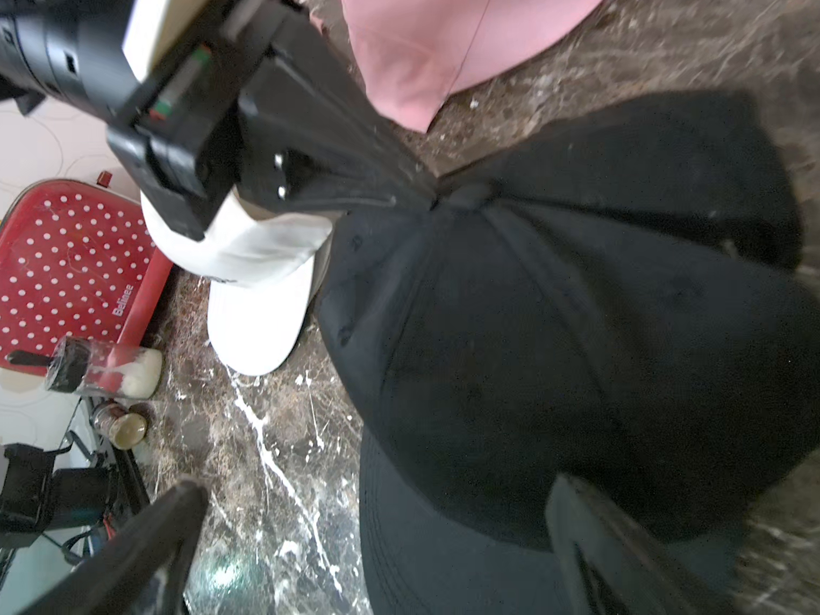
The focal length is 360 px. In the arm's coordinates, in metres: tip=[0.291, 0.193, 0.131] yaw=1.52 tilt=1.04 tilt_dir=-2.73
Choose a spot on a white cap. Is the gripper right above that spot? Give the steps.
White cap: at (254, 253)
Spot straight below the gripper: (526, 481)
Gap right in the image ≈ -0.144 m
Gap up in the image ≈ 0.134 m
Image right, in the arm's axes = (cos(yaw), sin(yaw)) = (cos(1.52), sin(1.52)) = (0.051, 0.999)
Image up, in the arm's axes = (-sin(yaw), cos(yaw)) = (-0.999, 0.051)
Move = gap right × image right + gap up × image up = -0.144 × (0.051, 0.999) + 0.134 × (-0.999, 0.051) = (-0.141, -0.137) m
Goal = tip + move = (0.291, 0.193) + (-0.141, -0.137) = (0.150, 0.056) m
Distance to move = √((-0.141)² + (-0.137)²) = 0.197 m
Lined up (within 0.02 m)? 0.197 ≥ 0.02, so no
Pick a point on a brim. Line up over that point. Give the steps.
Brim: at (436, 566)
Spot straight below the gripper: (526, 481)
Gap right in the image ≈ -0.044 m
Gap up in the image ≈ -0.036 m
Image right, in the arm's axes = (cos(yaw), sin(yaw)) = (cos(1.52), sin(1.52)) = (0.051, 0.999)
Image up, in the arm's axes = (-sin(yaw), cos(yaw)) = (-0.999, 0.051)
Move = gap right × image right + gap up × image up = -0.044 × (0.051, 0.999) + (-0.036) × (-0.999, 0.051) = (0.034, -0.046) m
Goal = tip + move = (0.291, 0.193) + (0.034, -0.046) = (0.325, 0.147) m
Distance to move = √(0.034² + (-0.046)²) = 0.057 m
Lined up to begin with (within 0.02 m)? 0.057 ≥ 0.02, so no
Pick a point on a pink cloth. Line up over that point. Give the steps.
Pink cloth: at (440, 27)
Spot straight below the gripper: (526, 481)
Gap right in the image ≈ -0.003 m
Gap up in the image ≈ 0.277 m
Image right, in the arm's axes = (cos(yaw), sin(yaw)) = (cos(1.52), sin(1.52)) = (0.051, 0.999)
Image up, in the arm's axes = (-sin(yaw), cos(yaw)) = (-0.999, 0.051)
Move = gap right × image right + gap up × image up = -0.003 × (0.051, 0.999) + 0.277 × (-0.999, 0.051) = (-0.277, 0.011) m
Goal = tip + move = (0.291, 0.193) + (-0.277, 0.011) = (0.014, 0.204) m
Distance to move = √((-0.277)² + 0.011²) = 0.277 m
Lined up to begin with (within 0.02 m)? 0.277 ≥ 0.02, so no
